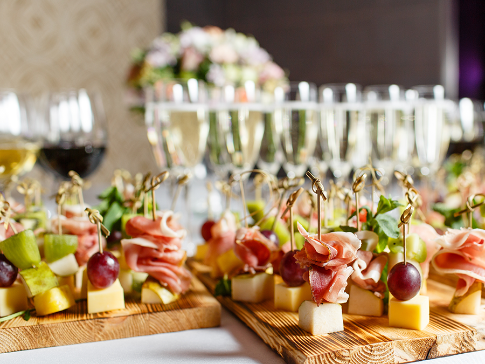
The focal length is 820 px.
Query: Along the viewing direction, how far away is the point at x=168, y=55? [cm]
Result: 162.7
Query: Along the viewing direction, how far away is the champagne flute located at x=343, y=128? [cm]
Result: 121.9
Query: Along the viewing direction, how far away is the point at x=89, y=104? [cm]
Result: 120.7
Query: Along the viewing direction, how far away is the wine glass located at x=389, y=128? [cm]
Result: 123.5
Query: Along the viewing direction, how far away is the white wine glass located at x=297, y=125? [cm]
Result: 119.0
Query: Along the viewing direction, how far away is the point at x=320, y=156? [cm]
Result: 122.2
